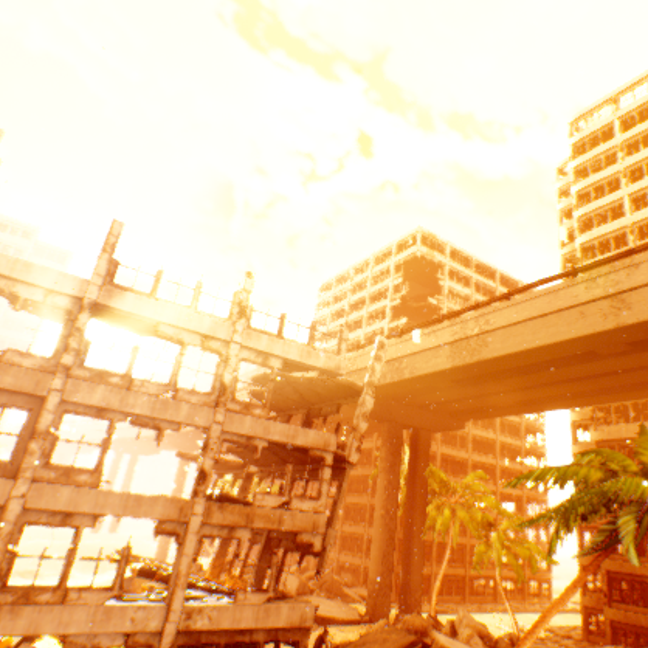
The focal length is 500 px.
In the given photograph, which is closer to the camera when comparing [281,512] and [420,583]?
[281,512]

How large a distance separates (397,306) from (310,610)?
48370 mm

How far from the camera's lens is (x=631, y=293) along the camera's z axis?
65.6 ft

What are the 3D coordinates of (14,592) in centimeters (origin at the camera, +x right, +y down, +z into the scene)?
(-804, 710, 1462)

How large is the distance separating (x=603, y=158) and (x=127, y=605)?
162 feet

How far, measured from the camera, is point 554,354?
24.4 m

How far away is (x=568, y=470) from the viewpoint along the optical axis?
1513 cm

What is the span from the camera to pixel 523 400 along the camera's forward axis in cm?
3513

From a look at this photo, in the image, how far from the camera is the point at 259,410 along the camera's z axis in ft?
63.4

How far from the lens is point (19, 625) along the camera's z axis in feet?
47.3

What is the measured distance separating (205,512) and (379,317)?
49.4 m

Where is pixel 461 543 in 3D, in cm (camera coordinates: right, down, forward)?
(1528, 2387, 5373)

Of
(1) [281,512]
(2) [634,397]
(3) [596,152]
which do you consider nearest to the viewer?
(1) [281,512]

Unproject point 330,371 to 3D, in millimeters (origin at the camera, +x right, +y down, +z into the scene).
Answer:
(441, 1978, 21251)

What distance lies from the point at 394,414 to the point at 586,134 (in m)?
34.3

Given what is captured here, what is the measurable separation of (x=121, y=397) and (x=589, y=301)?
1955cm

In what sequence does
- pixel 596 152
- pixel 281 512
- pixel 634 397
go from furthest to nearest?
pixel 596 152, pixel 634 397, pixel 281 512

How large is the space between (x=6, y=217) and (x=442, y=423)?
69.7 m

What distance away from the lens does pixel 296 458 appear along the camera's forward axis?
23135 millimetres

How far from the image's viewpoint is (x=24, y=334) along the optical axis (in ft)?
259

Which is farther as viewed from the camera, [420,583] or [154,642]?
[420,583]

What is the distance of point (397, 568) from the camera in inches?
1925
